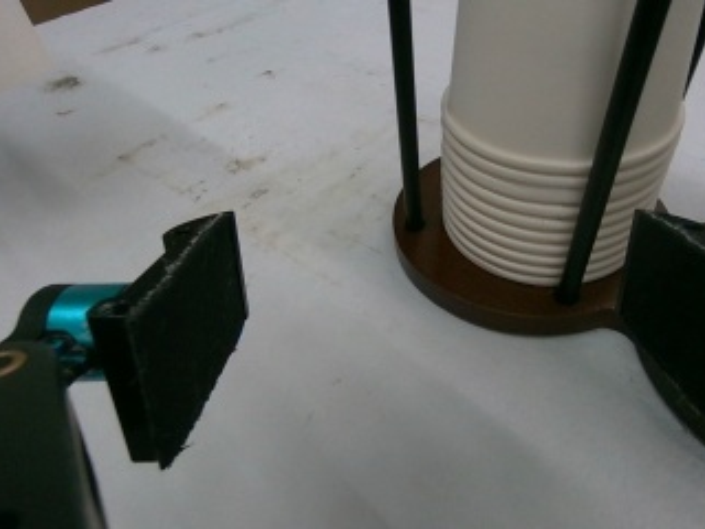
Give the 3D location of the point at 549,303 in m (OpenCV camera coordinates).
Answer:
(0.065, 0.013, 0.153)

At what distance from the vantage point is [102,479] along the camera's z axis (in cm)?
14.7

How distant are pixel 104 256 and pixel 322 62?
20.7cm

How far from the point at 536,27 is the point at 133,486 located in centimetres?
16.5

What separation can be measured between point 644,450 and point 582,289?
0.171ft

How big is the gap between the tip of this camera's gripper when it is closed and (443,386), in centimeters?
5.2

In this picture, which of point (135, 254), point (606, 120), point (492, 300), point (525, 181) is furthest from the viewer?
point (135, 254)

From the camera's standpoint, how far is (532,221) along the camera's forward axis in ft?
0.462

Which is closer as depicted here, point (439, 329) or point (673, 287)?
point (673, 287)

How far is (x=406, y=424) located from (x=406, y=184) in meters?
0.084

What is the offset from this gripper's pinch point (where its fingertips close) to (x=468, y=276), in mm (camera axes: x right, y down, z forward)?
(22, -2, 55)

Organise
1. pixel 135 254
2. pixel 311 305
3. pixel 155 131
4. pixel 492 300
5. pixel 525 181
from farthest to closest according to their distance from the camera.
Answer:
pixel 155 131, pixel 135 254, pixel 311 305, pixel 492 300, pixel 525 181

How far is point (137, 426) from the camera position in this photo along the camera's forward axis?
71mm

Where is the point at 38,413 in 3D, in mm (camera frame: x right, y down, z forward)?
(-36, 17, 58)

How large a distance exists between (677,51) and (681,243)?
6.4cm

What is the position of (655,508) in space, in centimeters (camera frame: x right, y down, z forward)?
(7.8, 6.3, 11.6)

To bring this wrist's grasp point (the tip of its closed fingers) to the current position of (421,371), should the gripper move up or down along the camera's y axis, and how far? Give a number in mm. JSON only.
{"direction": "down", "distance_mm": 28}

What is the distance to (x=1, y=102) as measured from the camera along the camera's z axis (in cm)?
36.4

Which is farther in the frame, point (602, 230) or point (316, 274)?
point (316, 274)

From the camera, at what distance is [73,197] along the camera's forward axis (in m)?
0.260

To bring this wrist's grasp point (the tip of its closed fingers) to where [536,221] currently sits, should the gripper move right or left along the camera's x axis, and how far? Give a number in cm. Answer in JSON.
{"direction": "right", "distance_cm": 3.7}

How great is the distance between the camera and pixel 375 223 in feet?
0.690

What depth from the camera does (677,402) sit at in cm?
13.0

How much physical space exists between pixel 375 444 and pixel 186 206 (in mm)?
155

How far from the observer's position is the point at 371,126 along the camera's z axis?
10.65 inches

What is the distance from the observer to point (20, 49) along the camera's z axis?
0.200m

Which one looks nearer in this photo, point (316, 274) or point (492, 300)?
point (492, 300)
